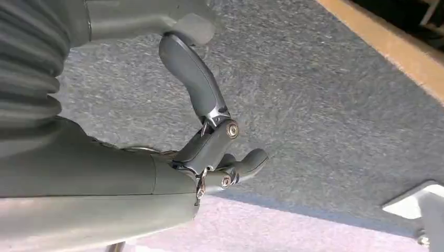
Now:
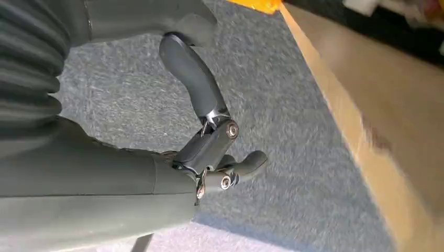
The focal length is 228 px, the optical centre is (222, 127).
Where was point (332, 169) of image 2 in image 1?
[310, 133]
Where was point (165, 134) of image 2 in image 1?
[149, 100]
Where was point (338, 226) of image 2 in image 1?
[309, 184]
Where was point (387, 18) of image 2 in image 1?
out of view
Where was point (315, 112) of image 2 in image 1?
[301, 79]
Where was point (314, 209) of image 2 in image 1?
[291, 170]
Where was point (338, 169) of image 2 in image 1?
[315, 133]
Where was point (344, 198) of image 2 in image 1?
[318, 159]
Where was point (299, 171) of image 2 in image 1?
[280, 136]
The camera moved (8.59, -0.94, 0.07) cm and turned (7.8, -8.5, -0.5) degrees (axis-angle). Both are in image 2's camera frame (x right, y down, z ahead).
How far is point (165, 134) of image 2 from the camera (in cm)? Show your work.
Same point in image 1: (149, 100)
Lens distortion: small
Without the rotation = (149, 100) rotated by (-7.8, 8.5, 0.5) degrees = (185, 131)
Disparity in x = 185 - 165 = 20 px
Pixels from centre = 185 - 222 = -37 px
Depth = (focal length * move right - pixels from centre * move ahead) / disparity = (228 * 8.59 - (-37) * 0.07) / 20 = (1958.52 - (-2.59)) / 20 = 1961.11 / 20 = 98.1 cm
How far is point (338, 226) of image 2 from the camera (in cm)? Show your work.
Same point in image 1: (309, 184)
Lens distortion: small
Without the rotation = (309, 184) rotated by (-7.8, 8.5, 0.5) degrees = (355, 225)
Disparity in x = 355 - 338 = 17 px
Pixels from centre = 355 - 222 = 133 px
Depth = (focal length * move right - pixels from centre * move ahead) / disparity = (228 * 8.59 - 133 * 0.07) / 17 = (1958.52 - 9.31) / 17 = 1949.21 / 17 = 114.7 cm
